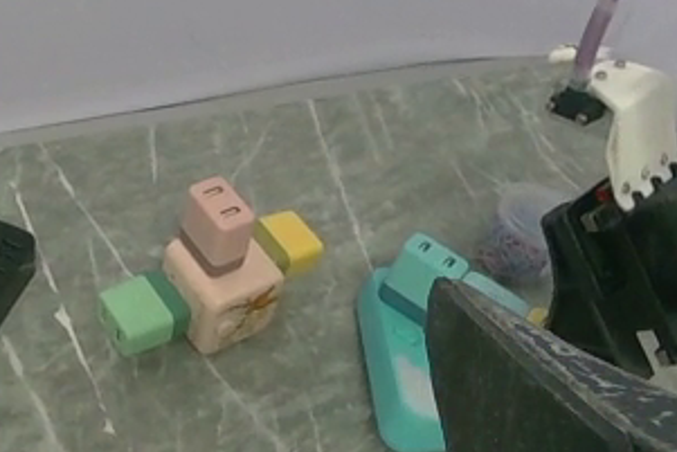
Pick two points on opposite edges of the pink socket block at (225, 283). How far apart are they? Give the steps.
Actual size ~ 6.0 cm
Edges: (186, 299), (276, 264)
Size in the image = sqrt((276 - 186)**2 + (299 - 264)**2) = 97 px
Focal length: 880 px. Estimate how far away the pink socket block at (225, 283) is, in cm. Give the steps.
Depth = focal length * actual size / size in the image = 880 * 6.0 / 97 = 54.4 cm
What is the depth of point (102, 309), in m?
0.544
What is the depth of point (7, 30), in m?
0.619
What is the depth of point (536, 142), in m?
0.789
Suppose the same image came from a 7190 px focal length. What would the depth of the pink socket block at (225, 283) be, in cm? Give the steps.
Depth = focal length * actual size / size in the image = 7190 * 6.0 / 97 = 444.7 cm
